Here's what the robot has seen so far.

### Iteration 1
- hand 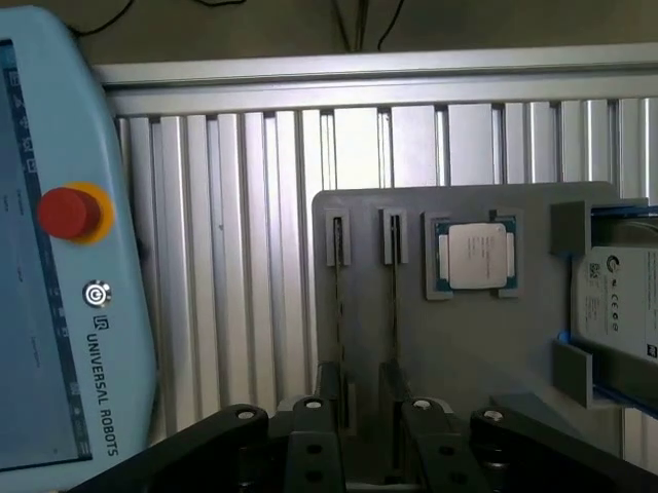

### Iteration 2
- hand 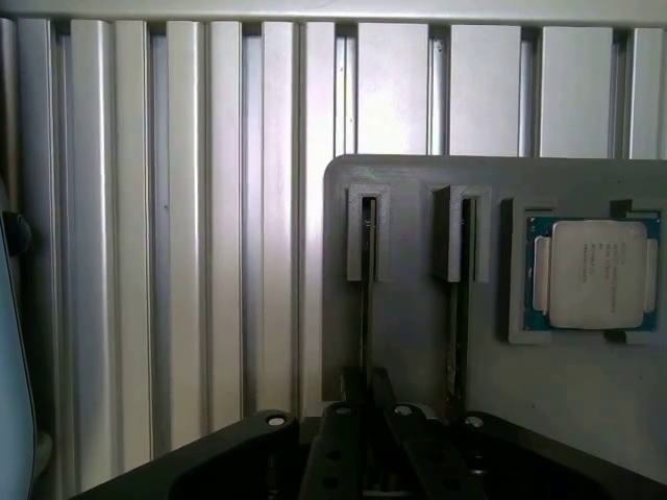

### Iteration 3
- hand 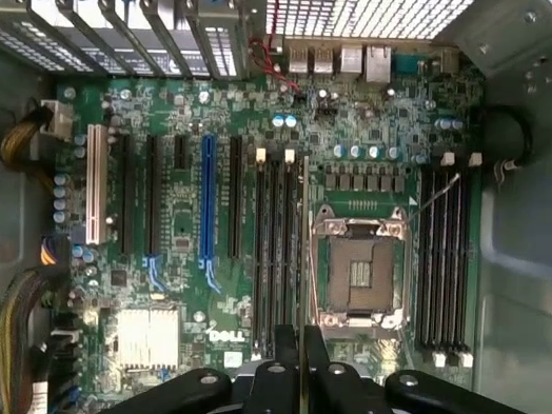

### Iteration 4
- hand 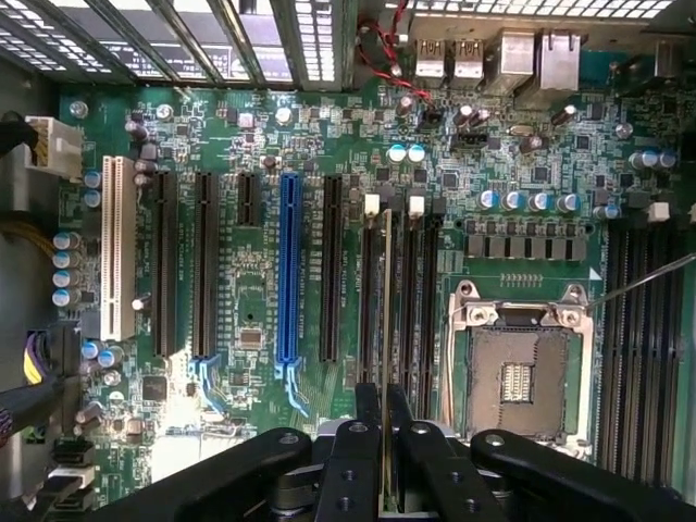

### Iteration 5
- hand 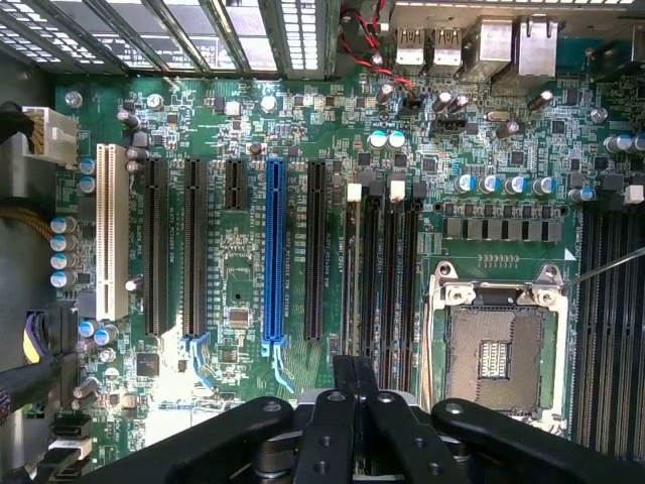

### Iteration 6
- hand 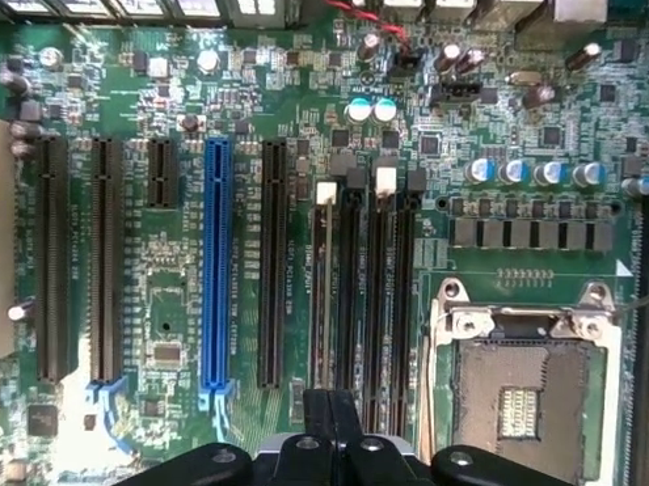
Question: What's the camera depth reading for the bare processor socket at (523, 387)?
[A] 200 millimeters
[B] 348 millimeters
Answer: A

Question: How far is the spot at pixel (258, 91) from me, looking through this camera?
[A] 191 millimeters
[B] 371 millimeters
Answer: A

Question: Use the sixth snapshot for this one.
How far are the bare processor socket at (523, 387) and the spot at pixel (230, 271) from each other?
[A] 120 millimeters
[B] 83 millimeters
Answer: A

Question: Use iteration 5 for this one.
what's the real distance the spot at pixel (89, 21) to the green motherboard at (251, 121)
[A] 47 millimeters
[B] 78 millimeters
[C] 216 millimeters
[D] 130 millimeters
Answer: B

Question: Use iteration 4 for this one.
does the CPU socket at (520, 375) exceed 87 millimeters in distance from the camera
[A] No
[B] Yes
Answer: B

